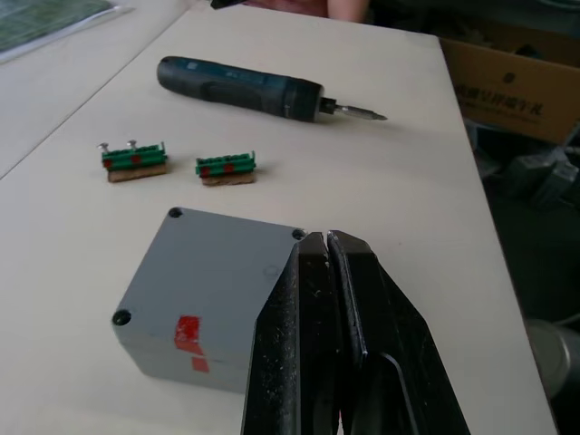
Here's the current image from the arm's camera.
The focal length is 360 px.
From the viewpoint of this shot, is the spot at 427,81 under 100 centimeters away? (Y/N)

Y

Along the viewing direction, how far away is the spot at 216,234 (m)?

I'd estimate 0.176 meters.

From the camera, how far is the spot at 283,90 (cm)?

Maybe 31.8 centimeters.

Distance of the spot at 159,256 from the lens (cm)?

Looks like 16.8 centimeters.

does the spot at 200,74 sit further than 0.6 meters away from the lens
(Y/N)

N

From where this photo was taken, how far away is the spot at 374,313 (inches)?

Maybe 2.5 inches.

